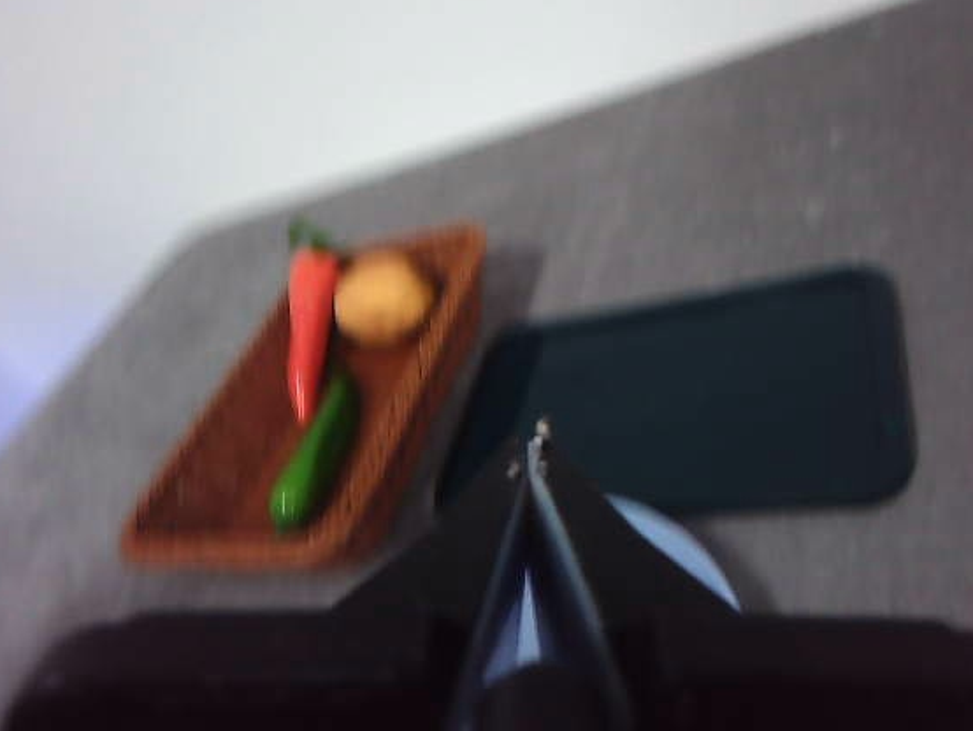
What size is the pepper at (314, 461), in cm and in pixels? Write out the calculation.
True span ≈ 11.5 cm
Endpoints: (280, 529), (354, 385)
Span in pixels = √((354 - 280)² + (529 - 385)²) = 162 px
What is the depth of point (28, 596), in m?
0.618
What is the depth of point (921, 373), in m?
0.399
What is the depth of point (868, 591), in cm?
33.6
